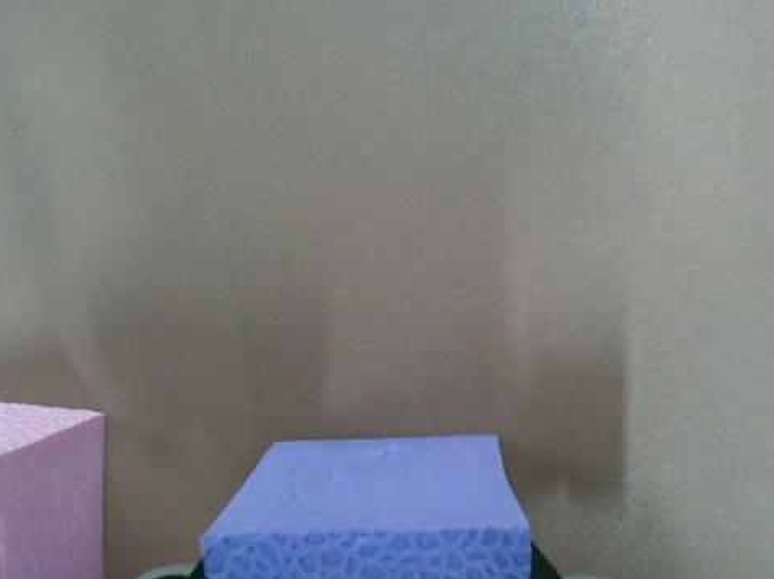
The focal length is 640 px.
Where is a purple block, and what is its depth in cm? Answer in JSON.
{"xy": [368, 560], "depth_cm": 11.4}
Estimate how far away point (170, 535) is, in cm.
18.5
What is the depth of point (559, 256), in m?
0.163
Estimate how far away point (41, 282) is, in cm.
18.4
